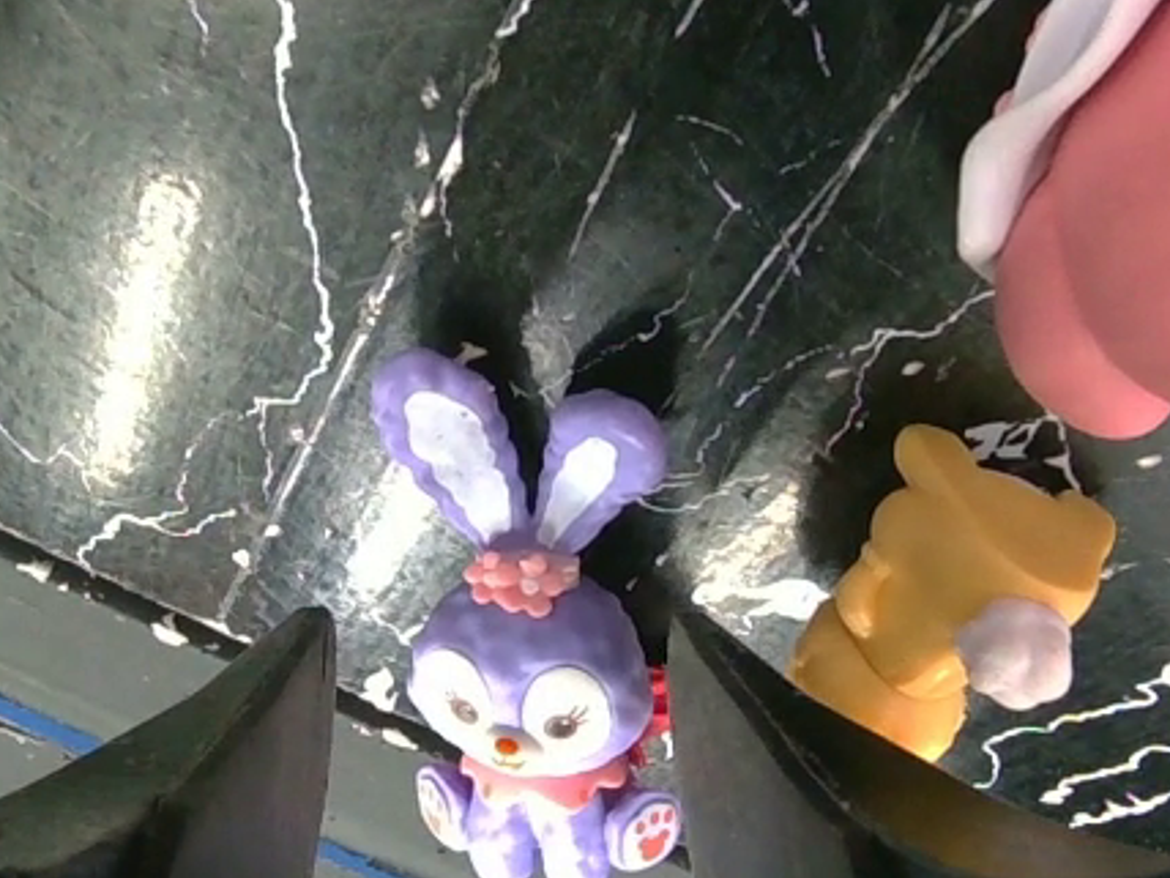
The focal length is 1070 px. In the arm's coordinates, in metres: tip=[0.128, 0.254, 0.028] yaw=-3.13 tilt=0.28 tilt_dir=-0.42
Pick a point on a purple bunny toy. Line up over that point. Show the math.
Purple bunny toy: pixel (528, 676)
Spot straight below the gripper: (498, 624)
Offset right in the image ≈ 0.007 m
Offset up in the image ≈ 0.000 m
Image right, in the arm's axes = (cos(yaw), sin(yaw)) = (cos(-3.13), sin(-3.13)) = (-1.000, -0.012)
Image up, in the arm's axes = (-sin(yaw), cos(yaw)) = (0.012, -1.000)
Move = offset right * image right + offset up * image up = 0.007 * (-1.000, -0.012) + 0.000 * (0.012, -1.000) = (-0.007, 0.000) m
Target = tip + move = (0.128, 0.254) + (-0.007, 0.000) = (0.121, 0.254) m
Length of the move = sqrt((-0.007)^2 + 0.000^2) = 0.007 m
Lined up already (within 0.02 m)? 0.007 < 0.02, so yes
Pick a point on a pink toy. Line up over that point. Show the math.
Pink toy: pixel (1165, 214)
Spot straight below the gripper: (498, 624)
Offset right in the image ≈ 0.057 m
Offset up in the image ≈ 0.075 m
Image right, in the arm's axes = (cos(yaw), sin(yaw)) = (cos(-3.13), sin(-3.13)) = (-1.000, -0.012)
Image up, in the arm's axes = (-sin(yaw), cos(yaw)) = (0.012, -1.000)
Move = offset right * image right + offset up * image up = 0.057 * (-1.000, -0.012) + 0.075 * (0.012, -1.000) = (-0.056, -0.076) m
Target = tip + move = (0.128, 0.254) + (-0.056, -0.076) = (0.072, 0.178) m
Length of the move = sqrt((-0.056)^2 + (-0.076)^2) = 0.094 m
Lined up already (within 0.02 m)? 0.094 >= 0.02, so no
